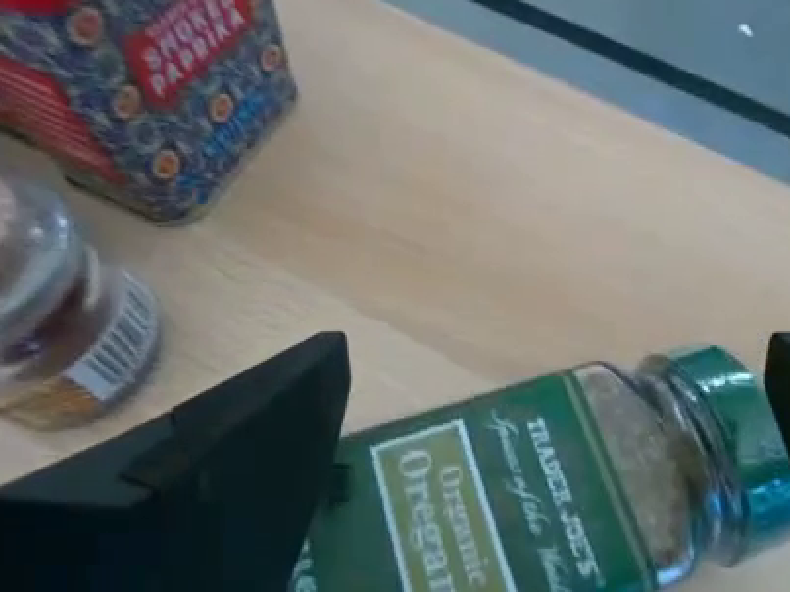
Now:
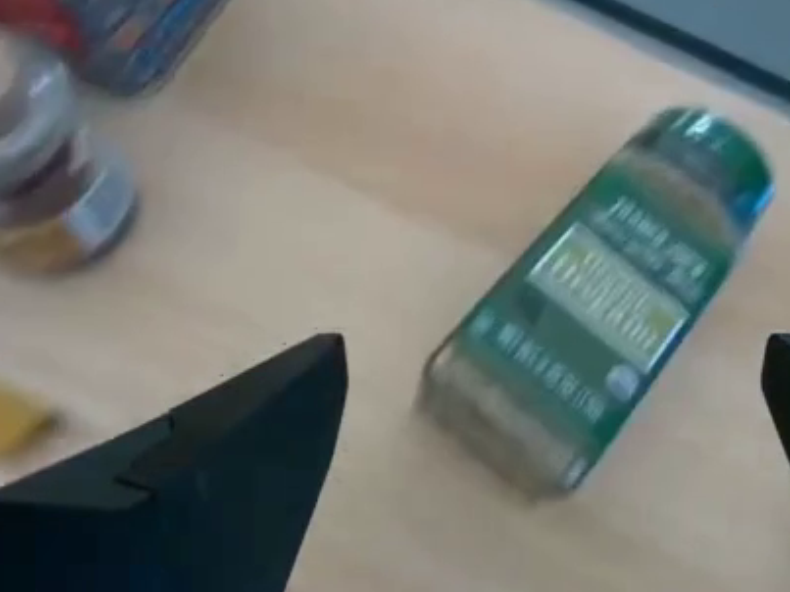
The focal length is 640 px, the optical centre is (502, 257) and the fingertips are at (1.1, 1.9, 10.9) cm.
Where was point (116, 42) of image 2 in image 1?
[155, 170]
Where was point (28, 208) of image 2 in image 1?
[24, 368]
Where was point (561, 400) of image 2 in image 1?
out of view
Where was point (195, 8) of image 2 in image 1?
[245, 130]
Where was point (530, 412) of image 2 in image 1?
out of view
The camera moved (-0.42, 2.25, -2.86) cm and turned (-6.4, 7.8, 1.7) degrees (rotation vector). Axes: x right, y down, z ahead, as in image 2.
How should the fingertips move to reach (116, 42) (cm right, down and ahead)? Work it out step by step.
Same point in image 1: (155, 170)
Lens distortion: small
Corrected for the turn = (155, 170) rotated by (6.4, -7.8, -1.7) degrees = (19, 97)
Shift in x = 19 − 116 = -97 px
Pixels from centre = 19 − 502 = -483 px
Depth = (focal length × move right − pixels from centre × move ahead) / shift = (640 × (-0.42) − (-483) × (-2.86)) / (-97) = (-268.8 − 1381.38) / (-97) = -1650.18 / (-97) = 17.0 cm
Right of the camera ≈ -10.4 cm
Down from the camera ≈ -5.8 cm
From the fingertips = (right, down, depth) − fingertips = (-10.4, -5.8, 17.0) − (1.1, 1.9, 10.9) = (-11.5, -7.7, 6.1) cm
Between the fingers? no
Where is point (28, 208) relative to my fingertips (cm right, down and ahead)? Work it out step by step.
Same point in image 1: (24, 368)
Lens distortion: small
Corrected for the turn = (24, 368) rotated by (6.4, -7.8, -1.7) degrees = (-116, 321)
Shift in x = -116 − 28 = -144 px
Pixels from centre = -116 − 502 = -618 px
Depth = (focal length × move right − pixels from centre × move ahead) / shift = (640 × (-0.42) − (-618) × (-2.86)) / (-144) = (-268.8 − 1767.48) / (-144) = -2036.28 / (-144) = 14.1 cm
Right of the camera ≈ -10.6 cm
Down from the camera ≈ -1.1 cm
From the fingertips = (right, down, depth) − fingertips = (-10.6, -1.1, 14.1) − (1.1, 1.9, 10.9) = (-11.7, -3.0, 3.2) cm
Between the fingers? no
